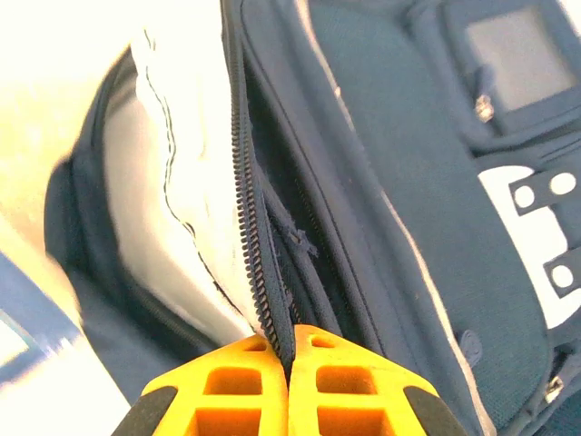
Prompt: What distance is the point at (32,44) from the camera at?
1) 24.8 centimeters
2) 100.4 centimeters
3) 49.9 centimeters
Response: 1

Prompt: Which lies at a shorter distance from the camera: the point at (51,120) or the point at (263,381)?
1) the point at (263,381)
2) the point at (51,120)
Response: 1

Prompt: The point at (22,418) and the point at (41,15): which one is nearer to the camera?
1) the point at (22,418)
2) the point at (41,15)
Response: 1

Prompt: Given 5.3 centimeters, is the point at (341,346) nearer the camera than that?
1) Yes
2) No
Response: 2

